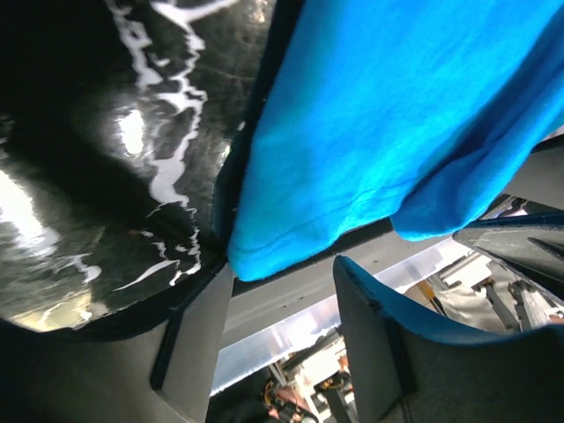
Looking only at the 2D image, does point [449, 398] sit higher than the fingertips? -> no
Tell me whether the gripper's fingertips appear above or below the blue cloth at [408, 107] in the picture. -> below
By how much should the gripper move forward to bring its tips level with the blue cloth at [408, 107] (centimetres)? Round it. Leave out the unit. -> 1
